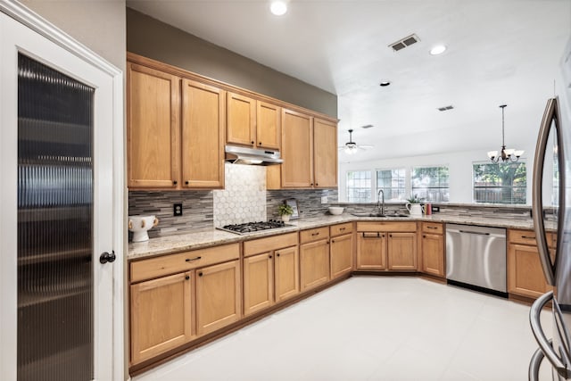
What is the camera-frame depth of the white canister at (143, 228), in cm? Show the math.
Edges: (128, 222), (158, 222)
True size across the line of sight ≈ 25.2 cm
Size in pixels = 158 - 128 = 30 px
Focal length ≈ 260 px
Depth = focal length * true size / size in pixels = 260 * 25.2 / 30 = 218.4 cm
